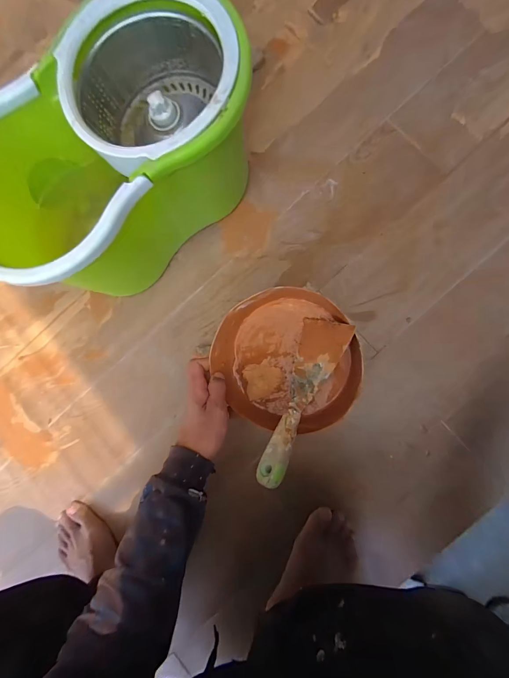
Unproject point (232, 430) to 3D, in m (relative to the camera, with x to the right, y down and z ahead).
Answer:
(-0.039, 0.162, 0.556)

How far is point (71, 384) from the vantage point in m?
0.60

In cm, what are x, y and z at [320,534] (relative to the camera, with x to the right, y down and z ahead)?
(10.8, 32.0, 51.9)

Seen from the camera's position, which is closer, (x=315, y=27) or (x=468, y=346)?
(x=468, y=346)

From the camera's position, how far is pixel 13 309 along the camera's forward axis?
624 mm

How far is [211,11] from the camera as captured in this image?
37.3 centimetres

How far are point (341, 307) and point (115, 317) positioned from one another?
42.0cm

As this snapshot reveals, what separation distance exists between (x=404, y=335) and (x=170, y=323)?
16.53 inches

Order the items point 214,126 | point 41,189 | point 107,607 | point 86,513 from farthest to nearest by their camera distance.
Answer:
point 86,513 > point 41,189 > point 214,126 > point 107,607

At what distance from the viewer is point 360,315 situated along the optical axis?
55.3 cm

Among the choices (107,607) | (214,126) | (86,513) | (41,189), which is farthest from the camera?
(86,513)

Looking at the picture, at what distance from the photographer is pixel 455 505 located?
51.8 cm

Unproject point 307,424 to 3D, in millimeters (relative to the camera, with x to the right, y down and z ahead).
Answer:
(62, 100, 370)

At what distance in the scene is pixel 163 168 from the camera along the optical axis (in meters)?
0.38

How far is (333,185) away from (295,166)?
8.0cm

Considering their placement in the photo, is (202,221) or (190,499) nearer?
(190,499)

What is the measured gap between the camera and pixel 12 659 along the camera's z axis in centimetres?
31.8

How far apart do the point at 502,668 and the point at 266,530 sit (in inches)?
12.28

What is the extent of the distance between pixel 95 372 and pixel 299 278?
1.383 feet

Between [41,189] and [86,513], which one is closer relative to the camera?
[41,189]

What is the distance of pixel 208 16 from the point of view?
0.38 m

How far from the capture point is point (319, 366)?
376 mm

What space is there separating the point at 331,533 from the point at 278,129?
0.72 meters
